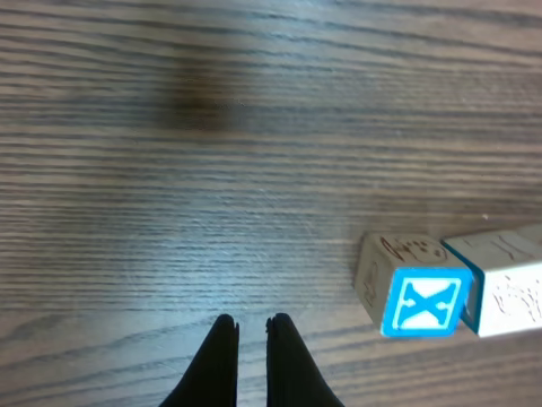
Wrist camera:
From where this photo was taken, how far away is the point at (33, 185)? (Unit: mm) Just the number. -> 133
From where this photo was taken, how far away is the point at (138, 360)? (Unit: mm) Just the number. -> 167
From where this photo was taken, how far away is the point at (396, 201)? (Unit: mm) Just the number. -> 156
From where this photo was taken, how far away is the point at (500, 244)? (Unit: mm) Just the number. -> 155
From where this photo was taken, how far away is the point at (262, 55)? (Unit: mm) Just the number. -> 129
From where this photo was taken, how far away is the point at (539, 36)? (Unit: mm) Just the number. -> 140
